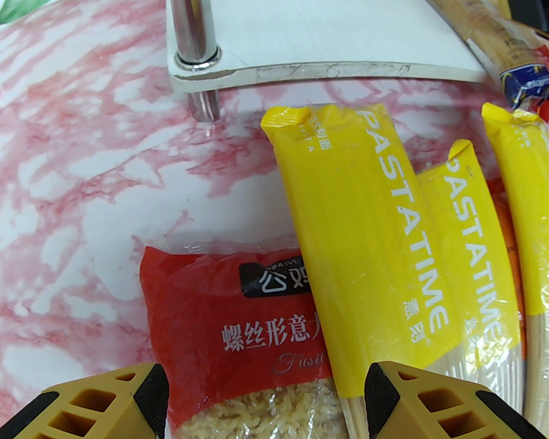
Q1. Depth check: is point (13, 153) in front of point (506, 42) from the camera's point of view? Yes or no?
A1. no

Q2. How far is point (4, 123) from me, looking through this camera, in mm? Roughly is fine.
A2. about 226 mm

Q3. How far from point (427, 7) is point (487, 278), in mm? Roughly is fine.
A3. about 261 mm

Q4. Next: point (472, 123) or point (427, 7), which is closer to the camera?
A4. point (427, 7)

